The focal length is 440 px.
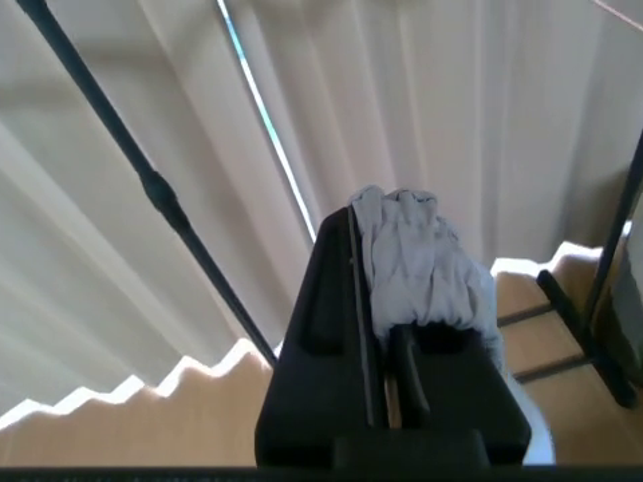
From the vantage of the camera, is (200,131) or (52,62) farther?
(200,131)

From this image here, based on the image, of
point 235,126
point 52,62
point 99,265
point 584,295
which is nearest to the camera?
point 52,62

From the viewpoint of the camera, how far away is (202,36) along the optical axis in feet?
2.163

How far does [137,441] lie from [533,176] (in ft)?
4.128

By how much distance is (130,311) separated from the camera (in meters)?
1.118

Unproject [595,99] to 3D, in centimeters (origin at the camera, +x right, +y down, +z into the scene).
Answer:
(55.1, -28.5, 86.5)

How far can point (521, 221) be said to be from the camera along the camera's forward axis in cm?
111.7

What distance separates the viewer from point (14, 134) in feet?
2.294

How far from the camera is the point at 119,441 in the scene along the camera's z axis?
1.249m

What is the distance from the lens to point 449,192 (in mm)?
989

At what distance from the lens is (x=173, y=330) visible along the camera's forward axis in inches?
46.53

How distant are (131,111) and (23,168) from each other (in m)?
0.224

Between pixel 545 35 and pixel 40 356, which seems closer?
pixel 545 35

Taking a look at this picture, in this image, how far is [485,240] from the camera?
1.108 meters

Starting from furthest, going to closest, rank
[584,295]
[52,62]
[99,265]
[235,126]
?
[584,295] → [99,265] → [235,126] → [52,62]

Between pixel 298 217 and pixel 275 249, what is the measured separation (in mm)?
143

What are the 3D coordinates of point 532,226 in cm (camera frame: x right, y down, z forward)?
(54.9, -3.8, 112.9)

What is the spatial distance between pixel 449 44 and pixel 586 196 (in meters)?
0.599

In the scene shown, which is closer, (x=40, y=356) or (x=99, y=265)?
(x=99, y=265)

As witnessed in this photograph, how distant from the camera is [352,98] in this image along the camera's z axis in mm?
781

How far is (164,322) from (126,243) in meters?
0.319

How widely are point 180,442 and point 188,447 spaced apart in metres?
0.031

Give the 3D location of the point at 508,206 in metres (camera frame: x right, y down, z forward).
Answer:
(0.462, -0.086, 1.075)
